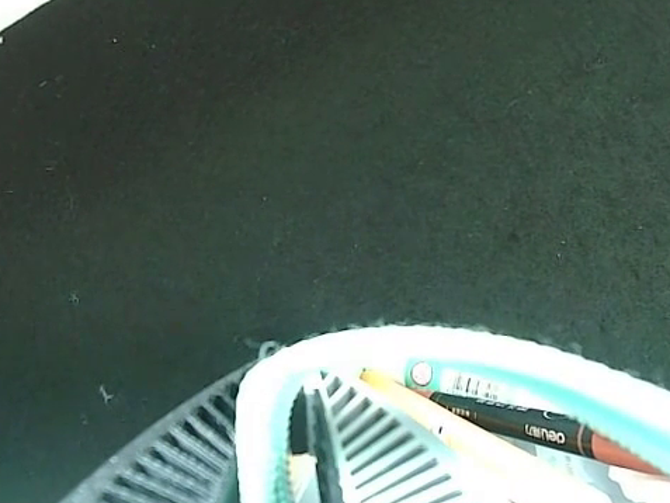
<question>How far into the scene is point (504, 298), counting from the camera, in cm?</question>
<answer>25.1 cm</answer>
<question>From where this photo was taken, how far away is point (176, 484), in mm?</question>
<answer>96 mm</answer>
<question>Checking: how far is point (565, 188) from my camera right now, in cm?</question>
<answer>25.3 cm</answer>
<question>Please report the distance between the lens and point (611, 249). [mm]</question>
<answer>247 mm</answer>
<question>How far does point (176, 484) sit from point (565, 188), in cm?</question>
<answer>20.4 cm</answer>
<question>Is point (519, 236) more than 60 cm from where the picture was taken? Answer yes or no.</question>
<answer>No</answer>
